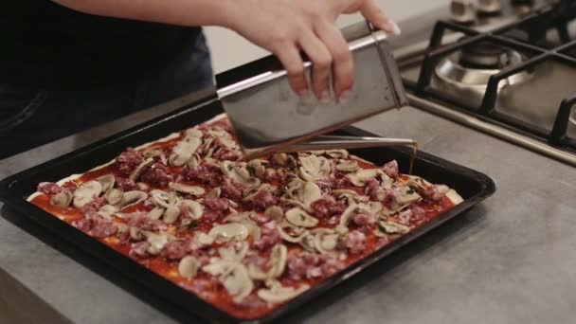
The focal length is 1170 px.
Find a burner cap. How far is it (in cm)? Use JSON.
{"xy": [484, 56], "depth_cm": 150.7}
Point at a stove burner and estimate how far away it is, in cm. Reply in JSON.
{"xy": [477, 69], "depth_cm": 150.8}
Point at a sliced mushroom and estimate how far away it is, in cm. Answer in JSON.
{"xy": [280, 293], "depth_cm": 106.6}
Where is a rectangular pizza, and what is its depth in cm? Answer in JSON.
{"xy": [241, 214], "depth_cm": 119.2}
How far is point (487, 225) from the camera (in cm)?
118.6
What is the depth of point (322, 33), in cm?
112.1
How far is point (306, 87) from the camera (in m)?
1.133
